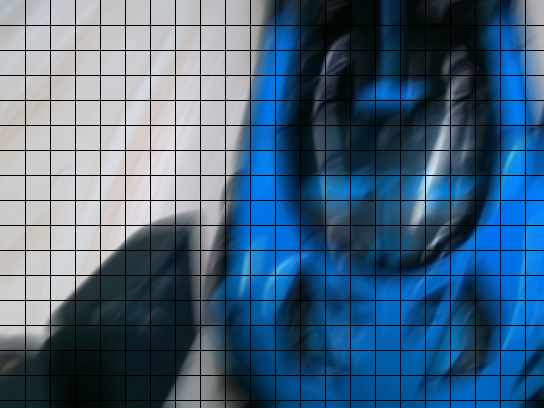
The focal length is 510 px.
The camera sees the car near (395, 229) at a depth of 3 in.
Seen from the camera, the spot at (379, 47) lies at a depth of 4 in.
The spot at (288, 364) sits 3 in from the camera.
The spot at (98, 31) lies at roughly 7 in from the camera.
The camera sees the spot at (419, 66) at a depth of 4 in.
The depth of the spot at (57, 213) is 6 in.
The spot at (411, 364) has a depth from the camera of 3 in.
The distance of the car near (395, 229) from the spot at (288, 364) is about 1 in.
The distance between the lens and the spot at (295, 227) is 3 in.
